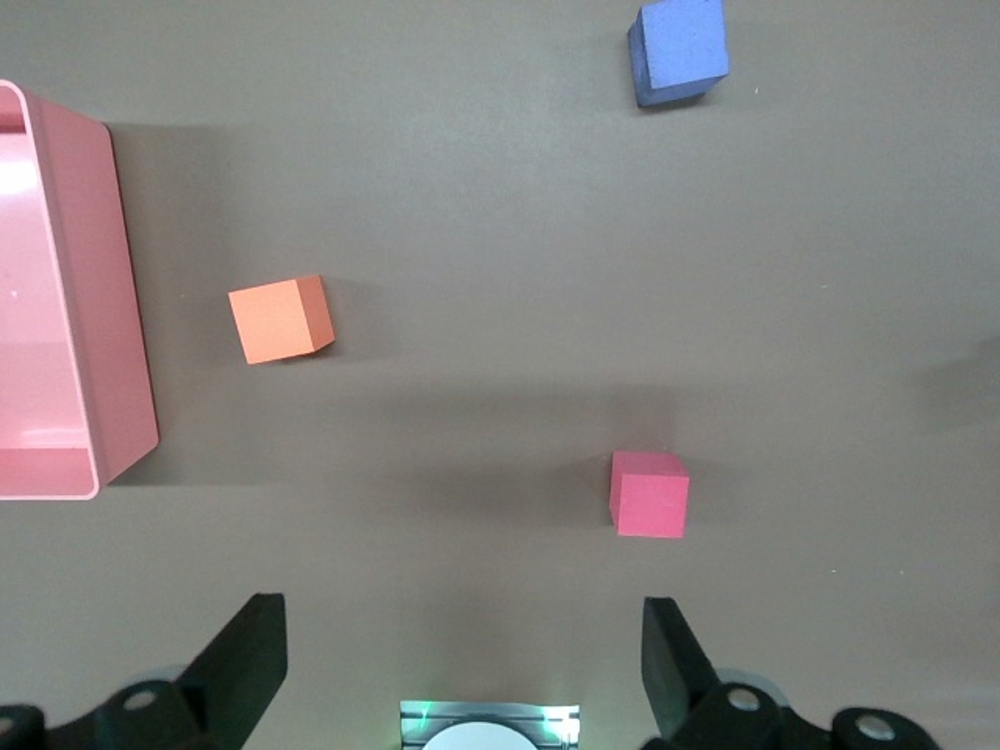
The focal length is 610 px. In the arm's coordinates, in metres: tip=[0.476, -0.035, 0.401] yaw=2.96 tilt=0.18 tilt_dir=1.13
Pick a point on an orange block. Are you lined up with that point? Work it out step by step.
Orange block: at (283, 316)
Going straight down, the gripper lands at: (513, 335)
Offset right in the picture ≈ -0.188 m
Offset up in the picture ≈ 0.029 m
Picture right, in the arm's axes = (cos(yaw), sin(yaw)) = (cos(2.96), sin(2.96)) = (-0.984, 0.181)
Picture up, in the arm's axes = (-sin(yaw), cos(yaw)) = (-0.181, -0.984)
Move = offset right × picture right + offset up × picture up = -0.188 × (-0.984, 0.181) + 0.029 × (-0.181, -0.984) = (0.180, -0.063) m
Goal = tip + move = (0.476, -0.035) + (0.180, -0.063) = (0.656, -0.098) m
Length of the move = √(0.180² + (-0.063)²) = 0.191 m
Lined up (within 0.02 m)? 0.191 ≥ 0.02, so no
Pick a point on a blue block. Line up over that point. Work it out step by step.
Blue block: at (678, 53)
Going straight down, the gripper lands at: (513, 335)
Offset right in the picture ≈ 0.128 m
Offset up in the picture ≈ 0.220 m
Picture right, in the arm's axes = (cos(yaw), sin(yaw)) = (cos(2.96), sin(2.96)) = (-0.984, 0.181)
Picture up, in the arm's axes = (-sin(yaw), cos(yaw)) = (-0.181, -0.984)
Move = offset right × picture right + offset up × picture up = 0.128 × (-0.984, 0.181) + 0.220 × (-0.181, -0.984) = (-0.166, -0.193) m
Goal = tip + move = (0.476, -0.035) + (-0.166, -0.193) = (0.310, -0.228) m
Length of the move = √((-0.166)² + (-0.193)²) = 0.255 m
Lined up to begin with (within 0.02 m)? 0.255 ≥ 0.02, so no
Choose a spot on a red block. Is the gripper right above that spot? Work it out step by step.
Red block: at (650, 483)
Going straight down, the gripper lands at: (513, 335)
Offset right in the picture ≈ 0.119 m
Offset up in the picture ≈ -0.122 m
Picture right, in the arm's axes = (cos(yaw), sin(yaw)) = (cos(2.96), sin(2.96)) = (-0.984, 0.181)
Picture up, in the arm's axes = (-sin(yaw), cos(yaw)) = (-0.181, -0.984)
Move = offset right × picture right + offset up × picture up = 0.119 × (-0.984, 0.181) + (-0.122) × (-0.181, -0.984) = (-0.095, 0.142) m
Goal = tip + move = (0.476, -0.035) + (-0.095, 0.142) = (0.381, 0.107) m
Length of the move = √((-0.095)² + 0.142²) = 0.171 m
Lined up (within 0.02 m)? 0.171 ≥ 0.02, so no
